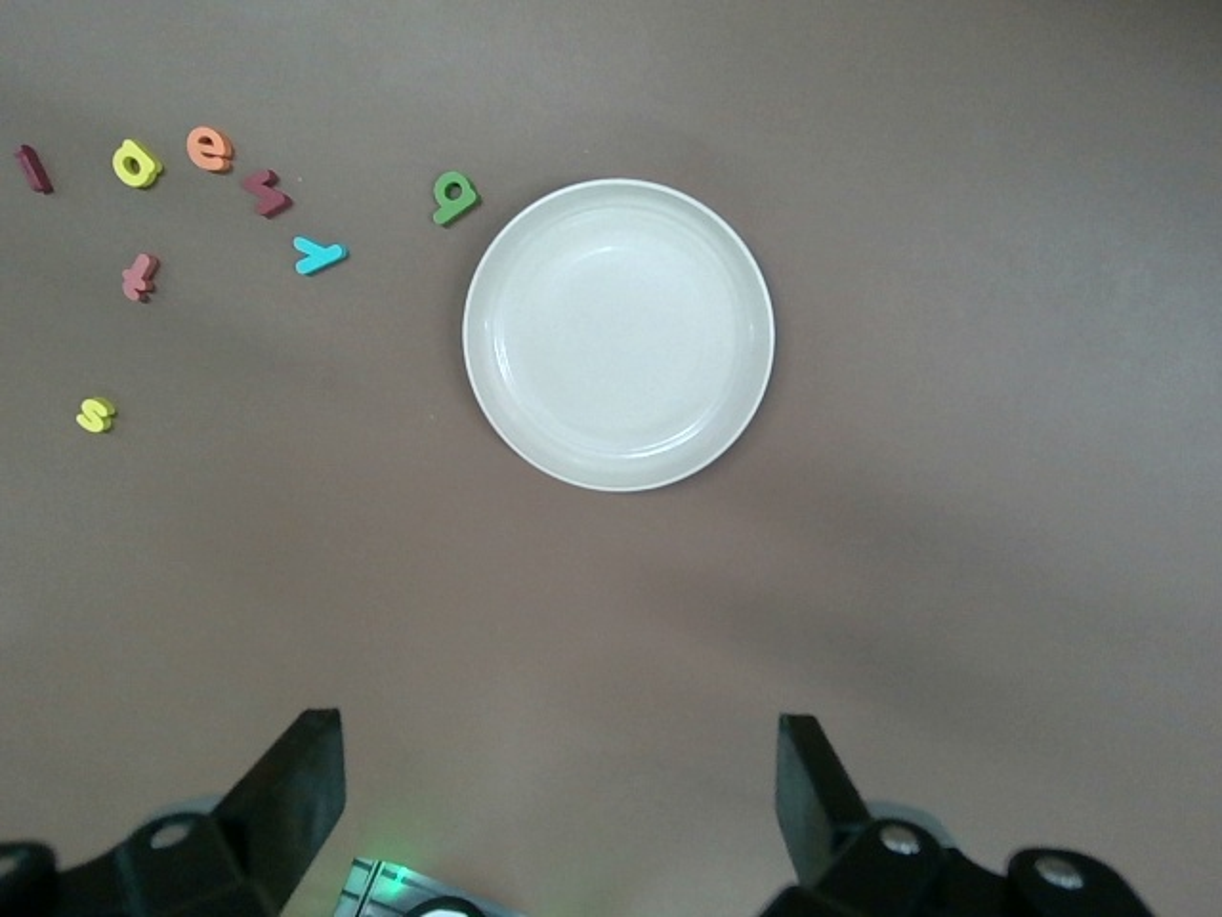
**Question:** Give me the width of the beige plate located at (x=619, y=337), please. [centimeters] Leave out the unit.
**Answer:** 19.8

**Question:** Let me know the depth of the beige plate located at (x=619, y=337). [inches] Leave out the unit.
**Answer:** 19.2

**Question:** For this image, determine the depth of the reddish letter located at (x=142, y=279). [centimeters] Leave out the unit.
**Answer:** 49.9

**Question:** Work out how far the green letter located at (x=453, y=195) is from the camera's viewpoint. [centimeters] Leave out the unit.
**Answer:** 47.4

